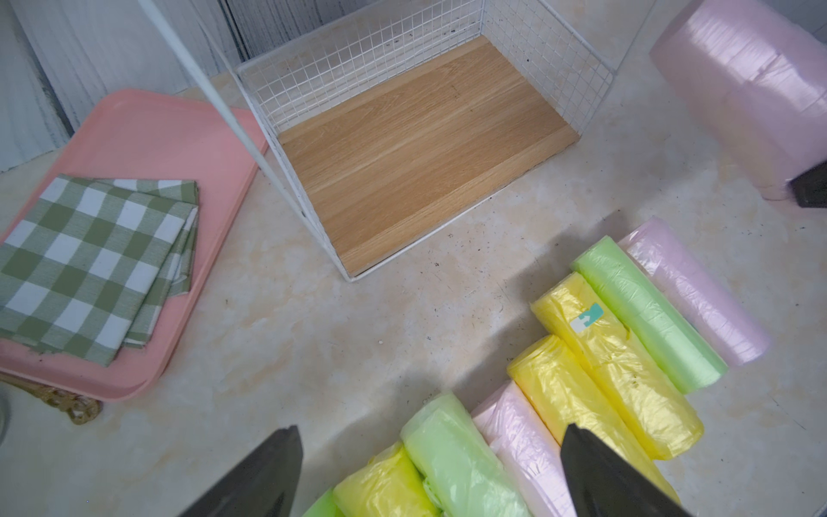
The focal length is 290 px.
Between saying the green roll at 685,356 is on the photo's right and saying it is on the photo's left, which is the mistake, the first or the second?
the second
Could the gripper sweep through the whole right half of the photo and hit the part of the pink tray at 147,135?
no
